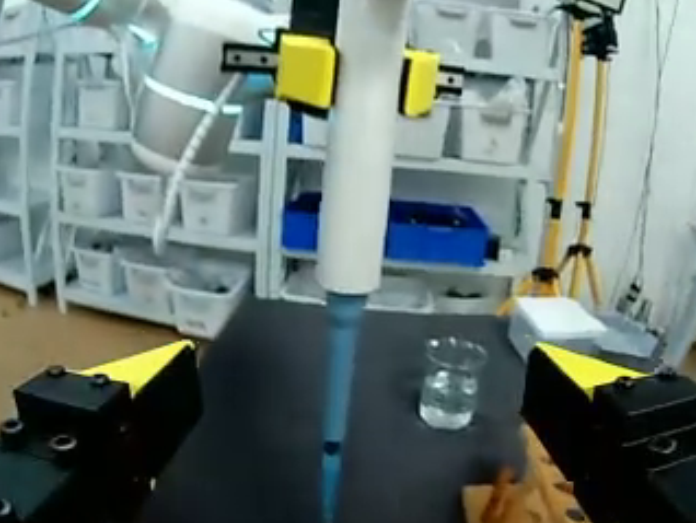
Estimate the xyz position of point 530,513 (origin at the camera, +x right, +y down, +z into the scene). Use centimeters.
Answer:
(14.6, 21.7, 32.4)

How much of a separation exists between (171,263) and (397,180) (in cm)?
123.5

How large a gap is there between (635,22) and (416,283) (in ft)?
6.409

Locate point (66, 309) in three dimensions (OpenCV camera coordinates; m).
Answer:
(-1.528, 0.319, 2.187)

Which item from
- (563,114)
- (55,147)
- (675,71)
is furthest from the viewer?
(675,71)

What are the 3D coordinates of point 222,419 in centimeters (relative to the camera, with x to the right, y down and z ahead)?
(-13.3, 17.1, 46.1)

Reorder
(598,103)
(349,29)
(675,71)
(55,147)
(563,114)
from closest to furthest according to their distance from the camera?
(349,29) → (563,114) → (598,103) → (55,147) → (675,71)

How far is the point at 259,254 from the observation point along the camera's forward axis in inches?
77.31

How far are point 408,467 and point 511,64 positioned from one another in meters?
1.719

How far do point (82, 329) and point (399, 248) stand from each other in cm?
160.3

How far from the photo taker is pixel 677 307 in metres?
2.377

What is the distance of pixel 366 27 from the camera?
137mm

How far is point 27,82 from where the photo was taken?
1.805 m

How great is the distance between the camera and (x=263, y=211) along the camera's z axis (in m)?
1.909

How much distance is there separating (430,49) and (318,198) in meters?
0.973

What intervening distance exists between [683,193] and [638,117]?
1.970ft

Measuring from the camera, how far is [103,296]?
85.20 inches

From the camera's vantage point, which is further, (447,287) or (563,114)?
(447,287)

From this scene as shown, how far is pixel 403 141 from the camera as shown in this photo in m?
1.732

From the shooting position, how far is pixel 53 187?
6.478 feet

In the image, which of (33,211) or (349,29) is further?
(33,211)

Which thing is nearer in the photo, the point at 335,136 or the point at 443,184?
the point at 335,136

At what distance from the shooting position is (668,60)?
205.9 cm
